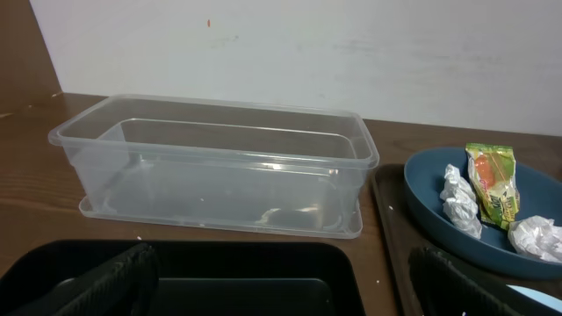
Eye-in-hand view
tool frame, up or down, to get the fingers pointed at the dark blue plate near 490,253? down
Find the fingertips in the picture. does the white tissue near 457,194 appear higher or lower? higher
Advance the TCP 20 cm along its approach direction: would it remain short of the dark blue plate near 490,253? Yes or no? no
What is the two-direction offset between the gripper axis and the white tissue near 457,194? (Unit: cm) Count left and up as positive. -20.6, -11.3
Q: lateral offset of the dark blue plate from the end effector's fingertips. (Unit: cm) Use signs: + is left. -19.4
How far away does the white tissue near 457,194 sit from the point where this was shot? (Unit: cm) 33.4
